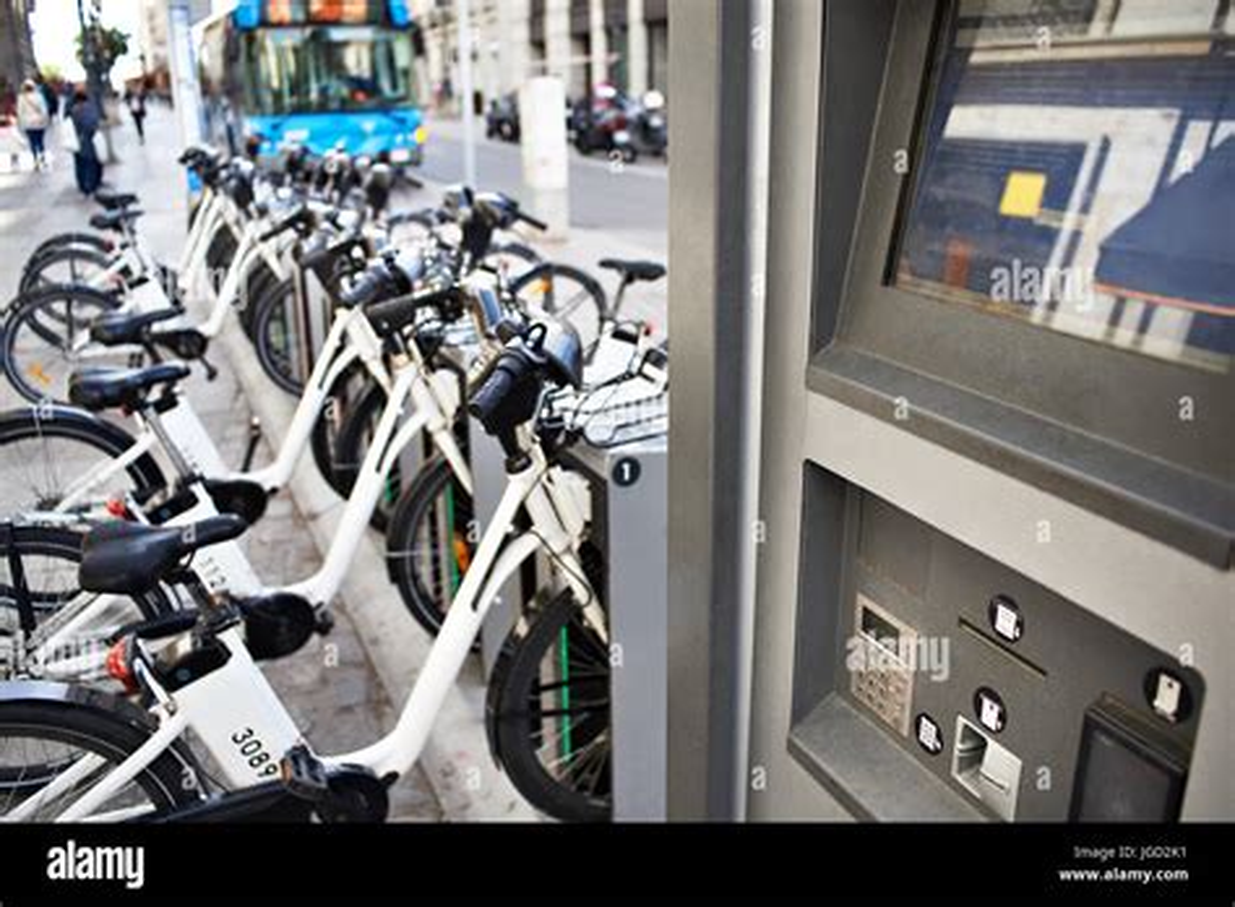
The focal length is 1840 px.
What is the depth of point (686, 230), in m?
2.619
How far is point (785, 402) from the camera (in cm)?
255.8
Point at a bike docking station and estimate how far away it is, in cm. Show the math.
Pixel: (616, 579)
Edges: (600, 355), (637, 819)
Size in the image = √((637 − 600)² + (819 − 355)²) = 465 px
Actual size ≈ 82.3 cm
Distance = focal length × actual size / size in the image = 1840 × 82.3 / 465 = 325.7 cm
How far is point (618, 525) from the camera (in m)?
3.200
